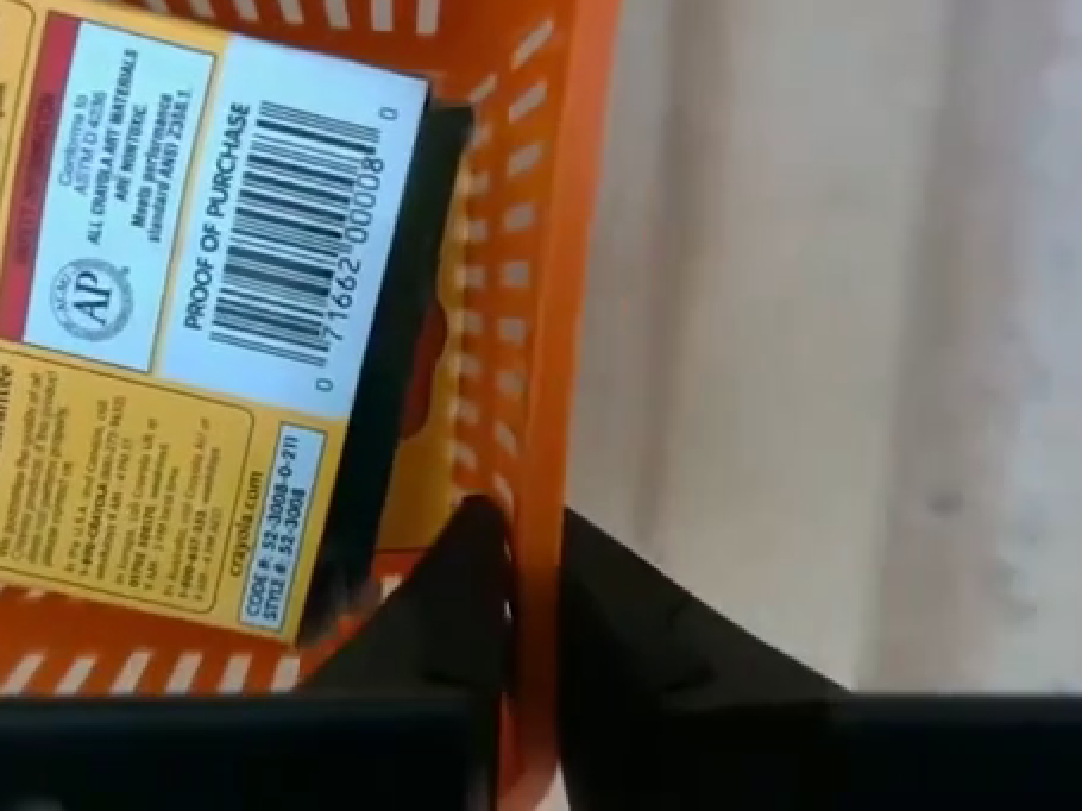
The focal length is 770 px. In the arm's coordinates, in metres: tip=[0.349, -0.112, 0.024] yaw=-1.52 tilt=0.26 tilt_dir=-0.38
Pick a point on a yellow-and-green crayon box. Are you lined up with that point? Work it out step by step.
Yellow-and-green crayon box: at (29, 312)
Spot straight below the gripper: (476, 477)
Error right in the image ≈ -0.065 m
Error up in the image ≈ 0.030 m
Image right, in the arm's axes = (cos(yaw), sin(yaw)) = (cos(-1.52), sin(-1.52)) = (0.051, -0.999)
Image up, in the arm's axes = (-sin(yaw), cos(yaw)) = (0.999, 0.051)
Move = error right · image right + error up · image up = -0.065 · (0.051, -0.999) + 0.030 · (0.999, 0.051) = (0.027, 0.066) m
New position = tip + move = (0.349, -0.112) + (0.027, 0.066) = (0.376, -0.046) m
Distance to move = √(0.027² + 0.066²) = 0.071 m
Lined up (within 0.02 m)? 0.071 ≥ 0.02, so no
